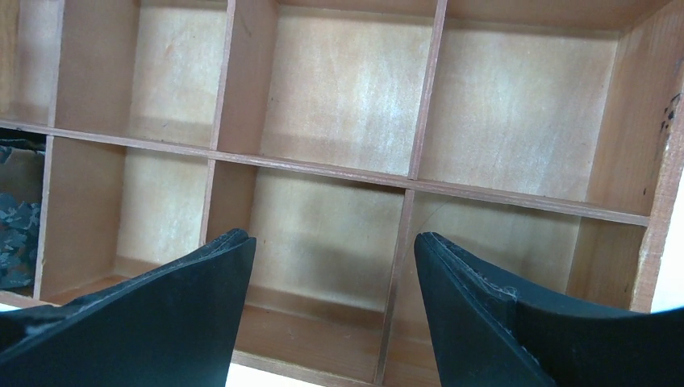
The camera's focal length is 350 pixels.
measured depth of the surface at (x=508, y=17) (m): 0.167
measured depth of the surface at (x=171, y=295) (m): 0.081
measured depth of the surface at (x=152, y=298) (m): 0.076
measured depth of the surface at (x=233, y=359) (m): 0.153
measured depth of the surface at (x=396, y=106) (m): 0.182
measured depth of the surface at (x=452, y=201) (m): 0.179
